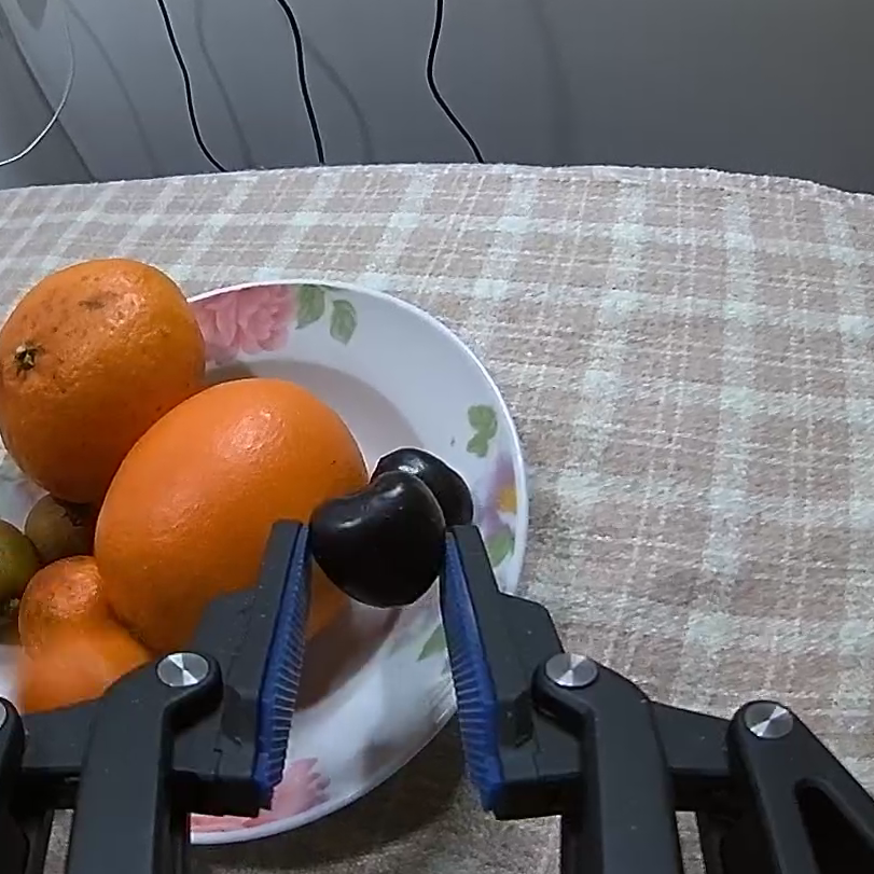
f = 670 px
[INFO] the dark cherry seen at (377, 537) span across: 2.4 centimetres
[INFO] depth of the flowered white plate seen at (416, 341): 20.2 centimetres
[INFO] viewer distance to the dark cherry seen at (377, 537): 11.3 centimetres
